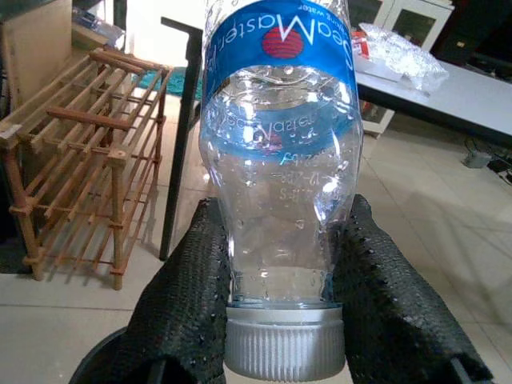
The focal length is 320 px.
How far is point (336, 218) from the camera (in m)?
0.080
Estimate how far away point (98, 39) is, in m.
1.089
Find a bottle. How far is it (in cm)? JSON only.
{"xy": [282, 135], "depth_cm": 8.4}
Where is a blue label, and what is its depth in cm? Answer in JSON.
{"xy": [270, 32], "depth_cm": 8.6}
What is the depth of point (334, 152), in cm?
8.4
